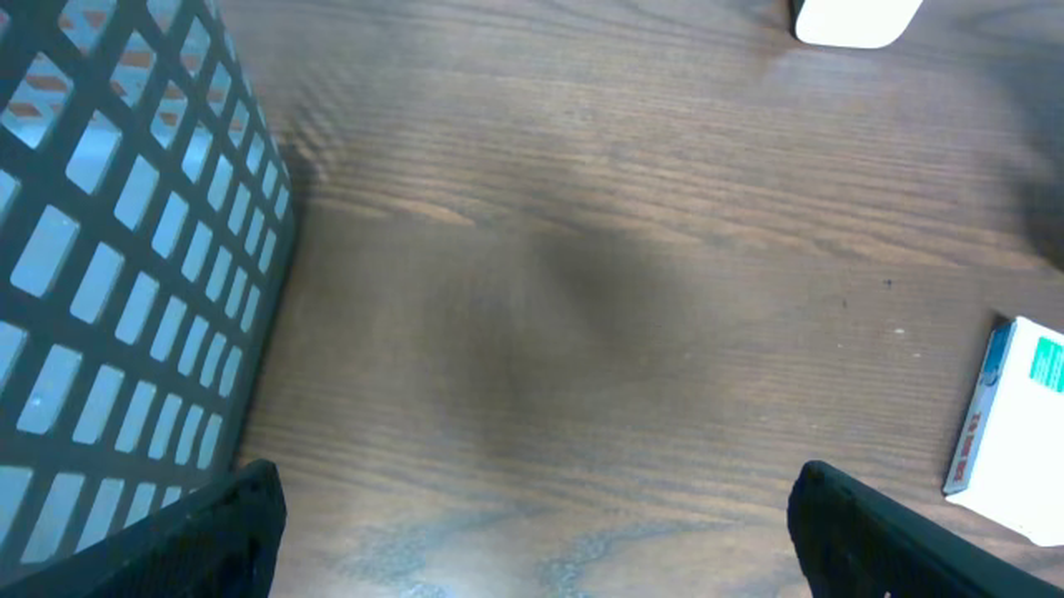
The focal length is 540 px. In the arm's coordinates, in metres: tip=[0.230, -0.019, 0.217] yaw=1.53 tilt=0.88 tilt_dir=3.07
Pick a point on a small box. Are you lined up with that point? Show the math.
Small box: pixel (1006, 474)
Going straight down, the gripper lands at: (518, 527)
Error right in the image ≈ 0.274 m
Error up in the image ≈ 0.029 m
Image right, in the arm's axes = (cos(yaw), sin(yaw)) = (cos(1.53), sin(1.53)) = (0.041, 0.999)
Image up, in the arm's axes = (-sin(yaw), cos(yaw)) = (-0.999, 0.041)
Move = error right × image right + error up × image up = 0.274 × (0.041, 0.999) + 0.029 × (-0.999, 0.041) = (-0.018, 0.275) m
Goal = tip + move = (0.230, -0.019) + (-0.018, 0.275) = (0.212, 0.256) m
Length of the move = √((-0.018)² + 0.275²) = 0.276 m
Lined up (within 0.02 m)? 0.276 ≥ 0.02, so no
